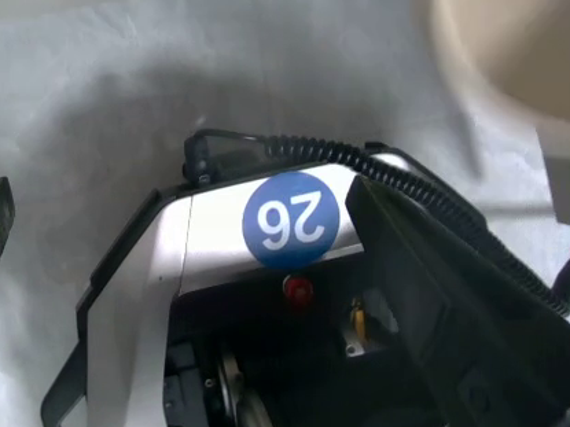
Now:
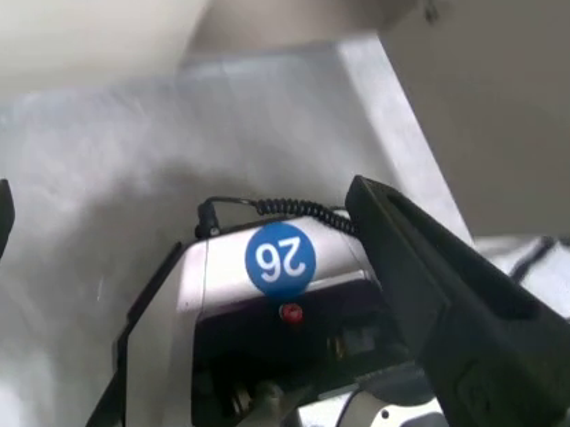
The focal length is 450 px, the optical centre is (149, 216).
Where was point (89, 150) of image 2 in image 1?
[66, 87]
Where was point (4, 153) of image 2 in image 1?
out of view
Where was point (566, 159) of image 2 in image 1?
out of view
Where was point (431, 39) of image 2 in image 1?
out of view
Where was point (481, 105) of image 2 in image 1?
out of view
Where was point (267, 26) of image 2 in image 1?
out of view
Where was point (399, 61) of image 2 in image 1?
out of view
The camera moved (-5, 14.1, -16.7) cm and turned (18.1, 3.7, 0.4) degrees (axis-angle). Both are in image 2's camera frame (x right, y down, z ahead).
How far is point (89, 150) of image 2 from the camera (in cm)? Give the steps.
Match in image 1: (66, 87)
Lens distortion: small
Corrected for the turn = (66, 87) rotated by (-18.1, -3.7, -0.4) degrees = (39, 232)
Parallax in y = 232 - 150 = 82 px
Pixels from centre = 232 - 216 = 16 px
Depth = (focal length * move down - pixels from centre * move ahead) / parallax = (450 * 14.1 - 16 * (-16.7)) / 82 = (6345 - (-267.2)) / 82 = 6612.2 / 82 = 80.6 cm
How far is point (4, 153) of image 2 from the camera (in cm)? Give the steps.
Match in image 1: out of view, so can't triangulate
Depth by eye ≈ 78.4 cm
